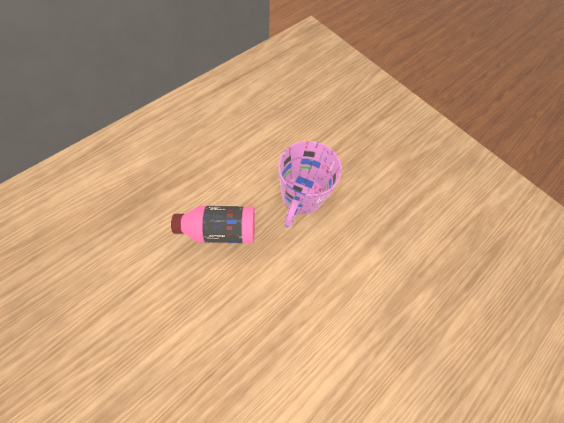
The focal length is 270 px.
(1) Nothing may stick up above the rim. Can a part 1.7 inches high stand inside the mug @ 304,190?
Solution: yes
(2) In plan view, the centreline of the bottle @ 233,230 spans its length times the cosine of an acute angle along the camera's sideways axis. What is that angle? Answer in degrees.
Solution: ~0 degrees
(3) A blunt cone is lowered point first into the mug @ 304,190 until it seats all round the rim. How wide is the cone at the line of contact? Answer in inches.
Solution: ~3.3 inches
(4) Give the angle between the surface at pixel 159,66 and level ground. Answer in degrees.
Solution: ~90 degrees
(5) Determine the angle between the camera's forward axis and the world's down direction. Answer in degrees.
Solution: ~22 degrees
